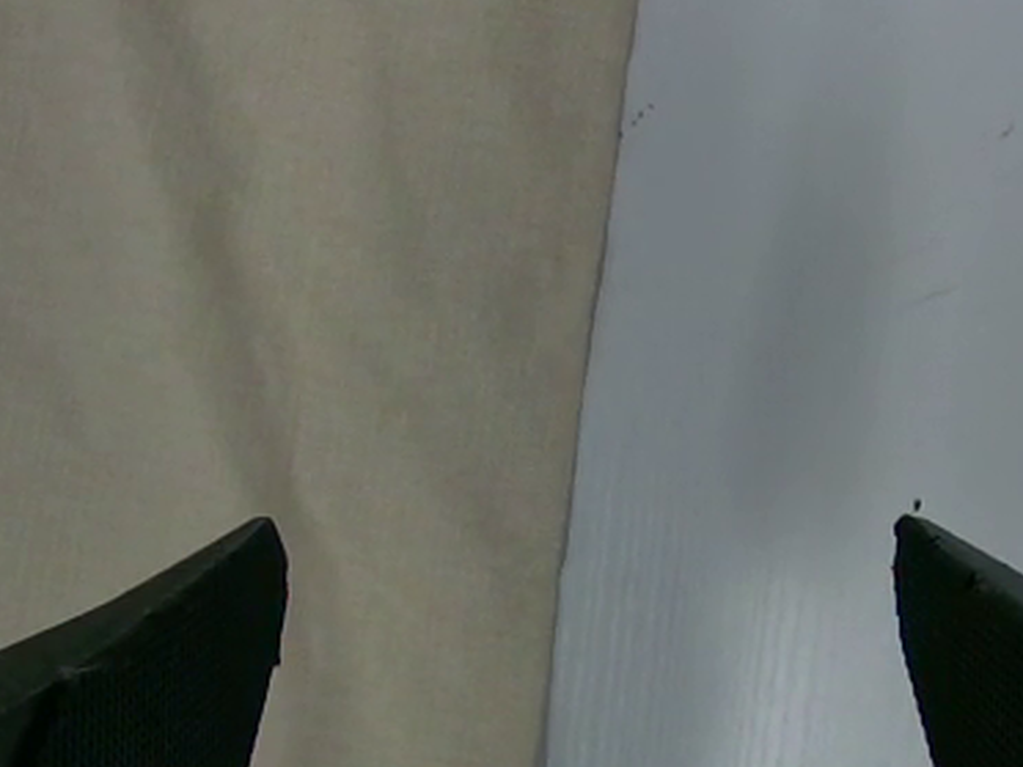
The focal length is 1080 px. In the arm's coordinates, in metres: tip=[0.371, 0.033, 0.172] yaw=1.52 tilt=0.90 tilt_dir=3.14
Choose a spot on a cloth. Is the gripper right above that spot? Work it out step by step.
Cloth: pixel (180, 45)
Going straight down, the gripper lands at: (621, 457)
Gap right in the image ~ -0.129 m
Gap up in the image ~ 0.122 m
Image right, in the arm's axes = (cos(yaw), sin(yaw)) = (cos(1.52), sin(1.52)) = (0.051, 0.999)
Image up, in the arm's axes = (-sin(yaw), cos(yaw)) = (-0.999, 0.051)
Move = gap right * image right + gap up * image up = -0.129 * (0.051, 0.999) + 0.122 * (-0.999, 0.051) = (-0.128, -0.123) m
New position = tip + move = (0.371, 0.033) + (-0.128, -0.123) = (0.243, -0.090) m
Length of the move = sqrt((-0.128)**2 + (-0.123)**2) = 0.178 m
Lined up (within 0.02 m)? 0.178 >= 0.02, so no
